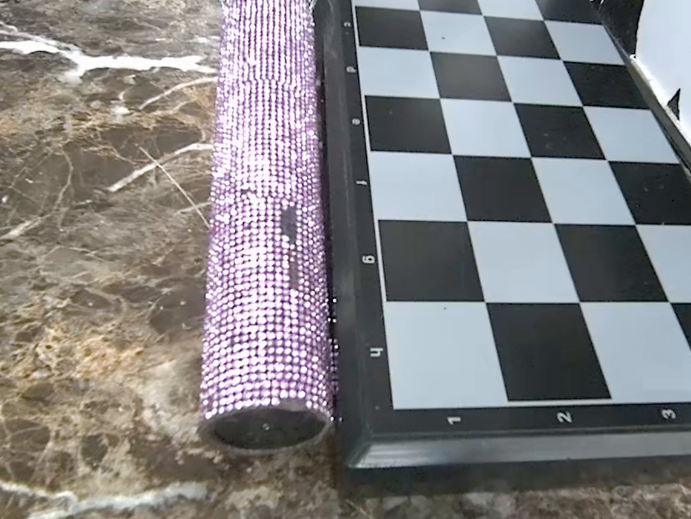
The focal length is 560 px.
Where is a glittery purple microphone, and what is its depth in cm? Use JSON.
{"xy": [266, 330], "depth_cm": 15.5}
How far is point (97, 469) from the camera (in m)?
0.16
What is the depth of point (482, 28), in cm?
27.3
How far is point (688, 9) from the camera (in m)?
0.38
